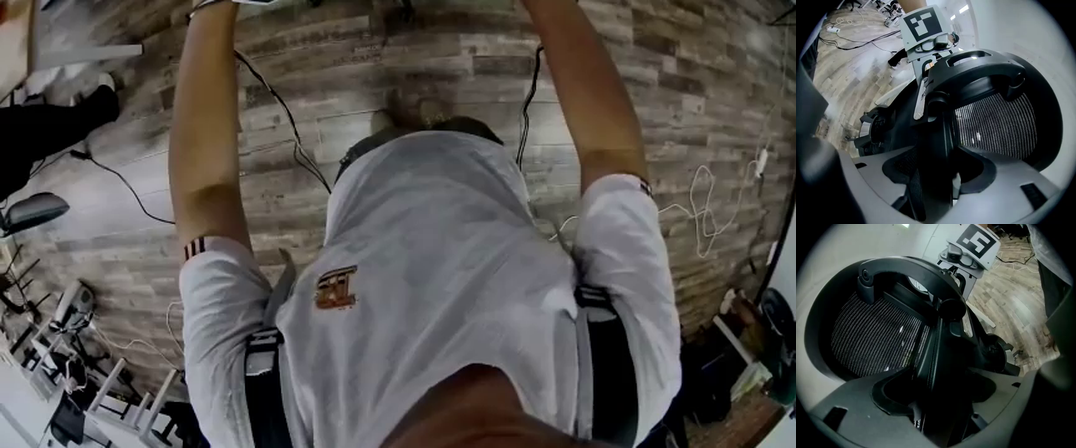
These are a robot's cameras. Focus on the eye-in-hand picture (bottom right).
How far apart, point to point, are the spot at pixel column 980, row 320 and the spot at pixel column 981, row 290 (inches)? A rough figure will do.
45in
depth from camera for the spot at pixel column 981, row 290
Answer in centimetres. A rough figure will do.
169cm
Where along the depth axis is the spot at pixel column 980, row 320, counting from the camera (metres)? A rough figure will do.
1.57m
